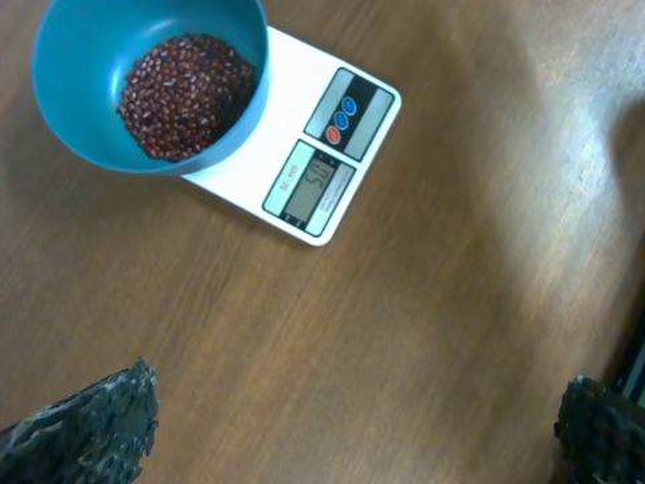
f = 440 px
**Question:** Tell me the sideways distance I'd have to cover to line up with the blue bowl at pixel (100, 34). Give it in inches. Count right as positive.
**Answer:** -8

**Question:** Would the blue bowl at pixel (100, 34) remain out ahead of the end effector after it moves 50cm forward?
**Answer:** no

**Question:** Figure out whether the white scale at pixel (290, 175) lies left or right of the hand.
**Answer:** left

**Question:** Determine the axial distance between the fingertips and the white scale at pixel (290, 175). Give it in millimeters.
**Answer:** 282

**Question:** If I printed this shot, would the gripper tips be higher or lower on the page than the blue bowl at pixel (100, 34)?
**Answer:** lower

